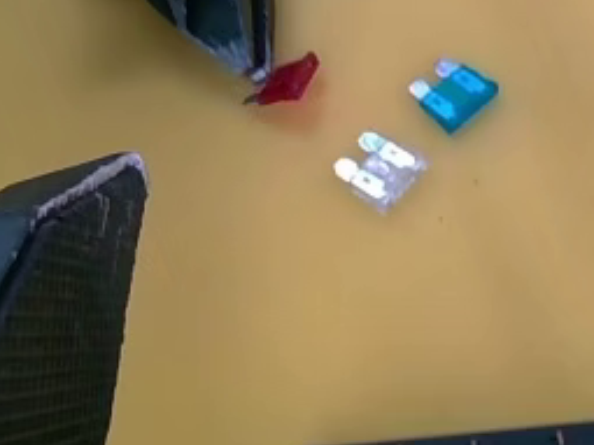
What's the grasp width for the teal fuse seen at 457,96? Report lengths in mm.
Roughly 15 millimeters.
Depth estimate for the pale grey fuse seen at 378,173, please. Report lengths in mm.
Roughly 229 millimeters.
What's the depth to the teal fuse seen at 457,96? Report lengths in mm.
Roughly 236 millimeters.
